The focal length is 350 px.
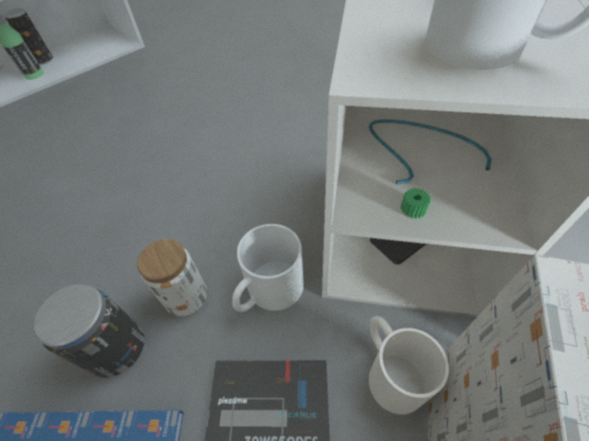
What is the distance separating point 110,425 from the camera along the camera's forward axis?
44.0 cm

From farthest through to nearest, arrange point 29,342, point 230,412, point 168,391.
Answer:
point 29,342 > point 168,391 > point 230,412

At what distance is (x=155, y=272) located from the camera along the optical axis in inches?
17.82

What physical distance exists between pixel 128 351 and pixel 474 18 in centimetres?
52.5

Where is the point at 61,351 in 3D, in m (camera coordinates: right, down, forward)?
(-0.265, 0.149, 0.402)

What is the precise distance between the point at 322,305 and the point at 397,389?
0.19 meters

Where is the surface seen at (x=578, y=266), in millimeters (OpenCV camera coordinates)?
(196, 32, 244)

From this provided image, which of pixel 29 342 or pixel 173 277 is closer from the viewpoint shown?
pixel 173 277

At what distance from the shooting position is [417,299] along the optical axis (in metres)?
0.53

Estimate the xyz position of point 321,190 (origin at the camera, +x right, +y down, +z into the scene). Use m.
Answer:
(0.053, -0.058, 0.686)

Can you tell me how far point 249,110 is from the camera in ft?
2.81

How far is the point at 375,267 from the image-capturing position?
568mm

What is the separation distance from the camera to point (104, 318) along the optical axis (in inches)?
16.62

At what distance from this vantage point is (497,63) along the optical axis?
278mm

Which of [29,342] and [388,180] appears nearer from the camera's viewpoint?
[388,180]

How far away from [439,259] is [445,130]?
0.20m

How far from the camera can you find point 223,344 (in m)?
0.51

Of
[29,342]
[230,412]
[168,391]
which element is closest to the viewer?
[230,412]

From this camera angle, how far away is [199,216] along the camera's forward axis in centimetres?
66.1

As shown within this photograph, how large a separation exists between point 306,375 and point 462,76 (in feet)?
1.27

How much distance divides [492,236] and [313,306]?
0.880ft

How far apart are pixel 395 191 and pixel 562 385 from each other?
0.27 metres
